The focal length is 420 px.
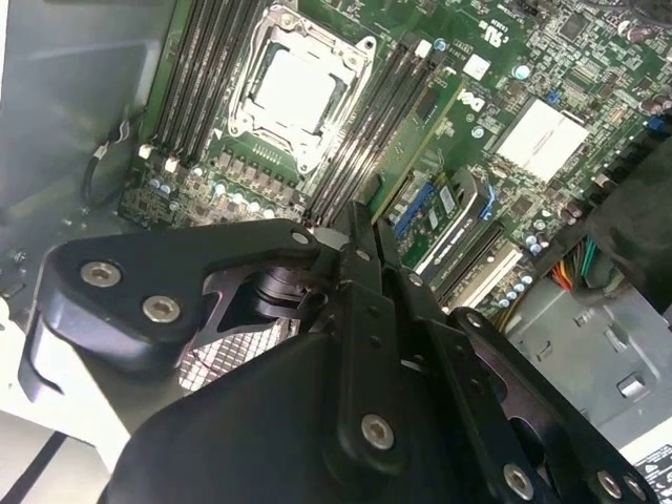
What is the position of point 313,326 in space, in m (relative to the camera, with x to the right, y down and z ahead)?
(-0.006, 0.020, 0.109)

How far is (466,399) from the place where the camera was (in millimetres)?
80

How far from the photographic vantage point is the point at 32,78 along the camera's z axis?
17.7 cm

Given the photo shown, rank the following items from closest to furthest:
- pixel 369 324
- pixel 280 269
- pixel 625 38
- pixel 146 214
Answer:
pixel 369 324
pixel 280 269
pixel 625 38
pixel 146 214

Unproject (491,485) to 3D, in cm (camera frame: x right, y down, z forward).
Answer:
(2.4, 3.6, 6.3)

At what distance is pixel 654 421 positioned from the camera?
0.686 ft

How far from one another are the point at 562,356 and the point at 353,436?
10.65 inches

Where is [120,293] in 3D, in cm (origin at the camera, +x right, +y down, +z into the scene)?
(-3.8, 0.8, 7.3)

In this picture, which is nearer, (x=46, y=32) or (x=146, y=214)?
(x=46, y=32)

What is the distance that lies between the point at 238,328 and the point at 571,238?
0.894ft

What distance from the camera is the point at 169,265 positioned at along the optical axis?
0.085 m

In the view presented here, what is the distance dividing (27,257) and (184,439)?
23.5 cm

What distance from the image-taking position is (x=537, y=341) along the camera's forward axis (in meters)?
0.310

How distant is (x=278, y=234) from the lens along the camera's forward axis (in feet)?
0.374

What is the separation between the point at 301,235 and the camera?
121 millimetres

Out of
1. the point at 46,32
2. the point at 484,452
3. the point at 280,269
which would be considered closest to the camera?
the point at 484,452

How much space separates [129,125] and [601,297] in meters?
0.335

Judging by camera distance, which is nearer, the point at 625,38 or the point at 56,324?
the point at 56,324

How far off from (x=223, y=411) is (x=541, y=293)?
0.319 meters

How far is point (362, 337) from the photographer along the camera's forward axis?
3.38 inches

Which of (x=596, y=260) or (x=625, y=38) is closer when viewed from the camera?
(x=625, y=38)

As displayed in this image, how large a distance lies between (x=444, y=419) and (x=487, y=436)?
10mm

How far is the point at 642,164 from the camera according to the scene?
0.257 m
